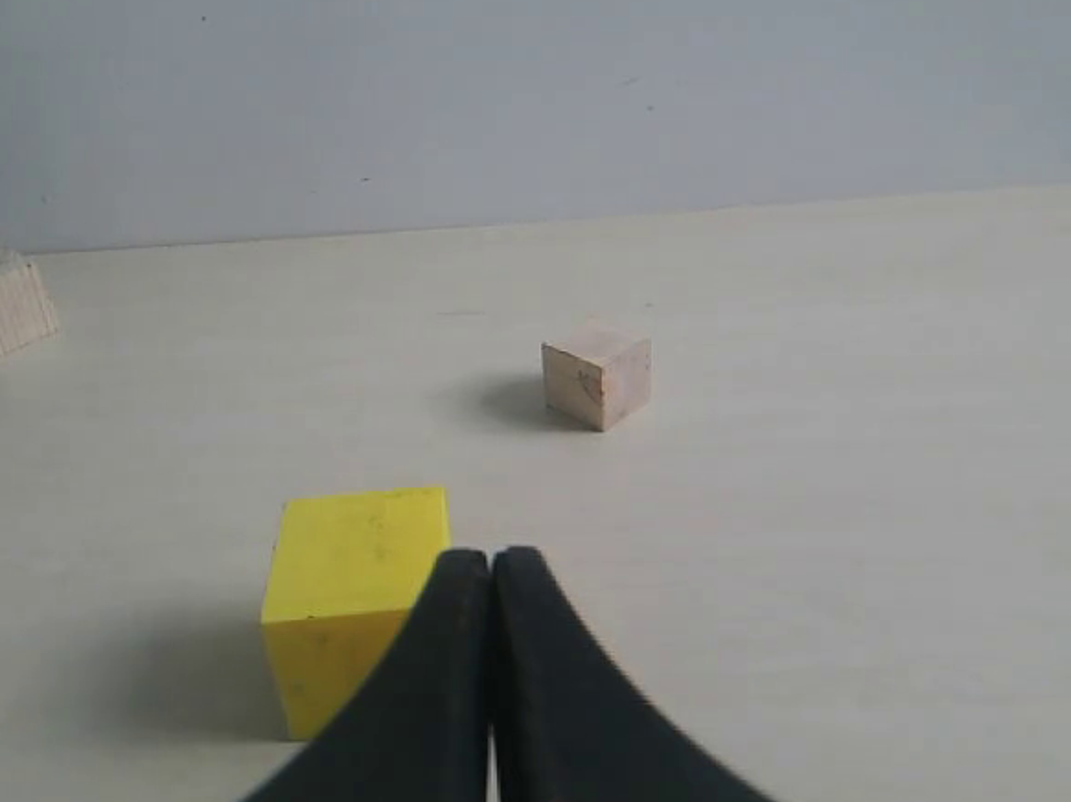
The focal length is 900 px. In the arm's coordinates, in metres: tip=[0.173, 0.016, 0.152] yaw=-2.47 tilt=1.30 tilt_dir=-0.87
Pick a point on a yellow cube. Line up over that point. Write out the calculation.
Yellow cube: pixel (350, 595)
Where the gripper would land: below the picture
Gap right in the picture ≈ -0.052 m
Gap up in the picture ≈ 0.116 m
Picture right, in the arm's axes = (cos(yaw), sin(yaw)) = (cos(-2.47), sin(-2.47)) = (-0.783, -0.622)
Picture up, in the arm's axes = (-sin(yaw), cos(yaw)) = (0.622, -0.783)
Move = gap right × picture right + gap up × picture up = -0.052 × (-0.783, -0.622) + 0.116 × (0.622, -0.783) = (0.113, -0.058) m
New position = tip + move = (0.173, 0.016) + (0.113, -0.058) = (0.286, -0.042) m
Distance to move = √(0.113² + (-0.058)²) = 0.127 m
Already lined up (within 0.02 m)? 0.127 ≥ 0.02, so no
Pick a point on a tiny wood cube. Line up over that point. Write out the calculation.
Tiny wood cube: pixel (598, 376)
Where the gripper would land: below the picture
Gap right in the picture ≈ 0.047 m
Gap up in the picture ≈ 0.274 m
Picture right, in the arm's axes = (cos(yaw), sin(yaw)) = (cos(-2.47), sin(-2.47)) = (-0.783, -0.622)
Picture up, in the arm's axes = (-sin(yaw), cos(yaw)) = (0.622, -0.783)
Move = gap right × picture right + gap up × picture up = 0.047 × (-0.783, -0.622) + 0.274 × (0.622, -0.783) = (0.134, -0.244) m
New position = tip + move = (0.173, 0.016) + (0.134, -0.244) = (0.307, -0.228) m
Distance to move = √(0.134² + (-0.244)²) = 0.278 m
Already lined up (within 0.02 m)? 0.278 ≥ 0.02, so no
